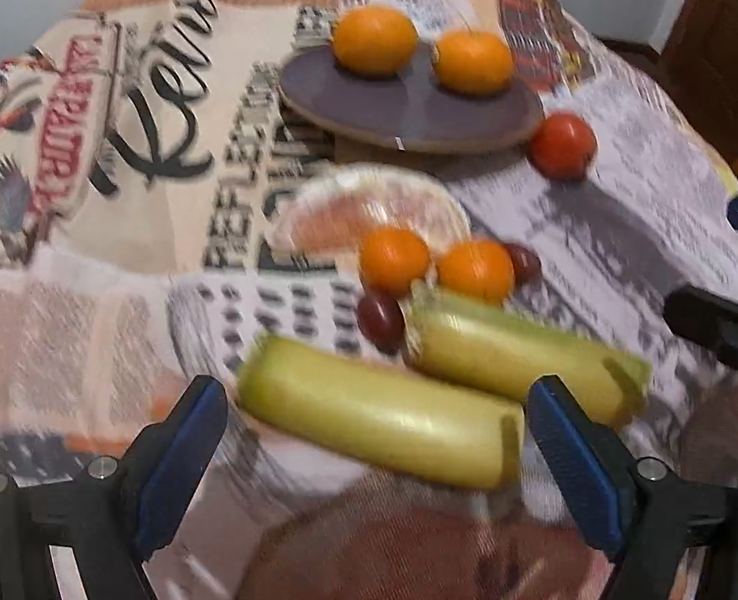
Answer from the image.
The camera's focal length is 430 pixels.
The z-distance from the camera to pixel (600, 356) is 15 centimetres.
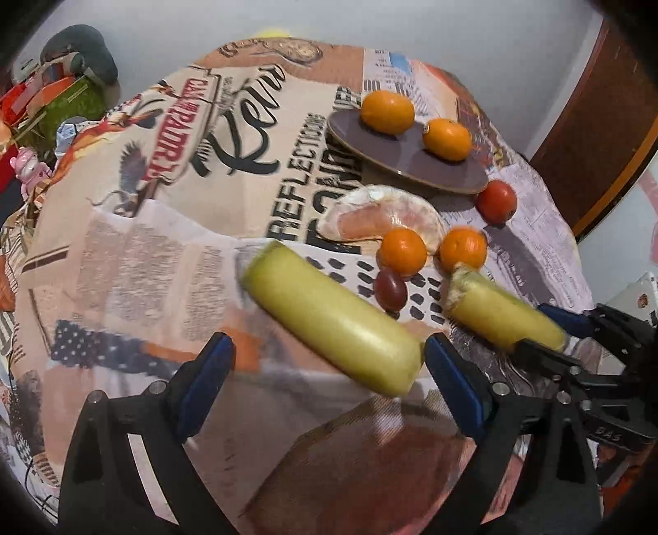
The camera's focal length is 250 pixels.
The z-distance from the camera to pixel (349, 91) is 34 centimetres.
